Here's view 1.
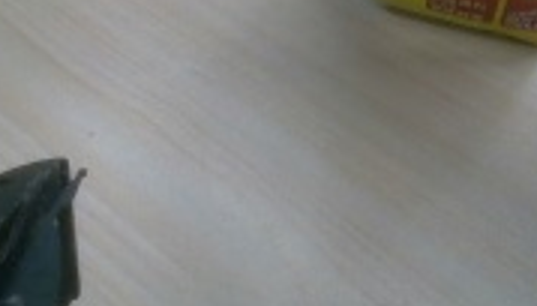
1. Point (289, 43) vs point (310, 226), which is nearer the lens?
point (310, 226)
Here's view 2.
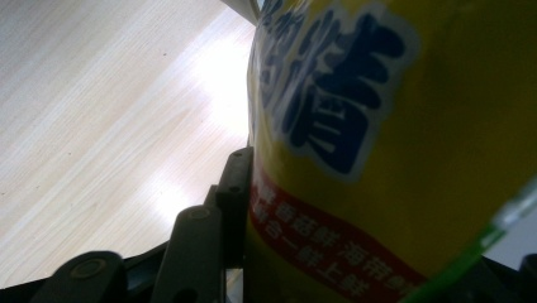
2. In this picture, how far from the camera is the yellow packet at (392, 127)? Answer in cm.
4.9 centimeters
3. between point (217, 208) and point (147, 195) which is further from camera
point (147, 195)
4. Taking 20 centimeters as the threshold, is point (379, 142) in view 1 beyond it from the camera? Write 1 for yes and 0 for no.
0
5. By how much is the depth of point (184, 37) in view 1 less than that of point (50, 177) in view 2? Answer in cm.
5.5 centimeters
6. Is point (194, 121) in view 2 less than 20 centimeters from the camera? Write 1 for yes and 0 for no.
0
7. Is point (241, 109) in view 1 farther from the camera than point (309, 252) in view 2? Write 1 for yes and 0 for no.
1
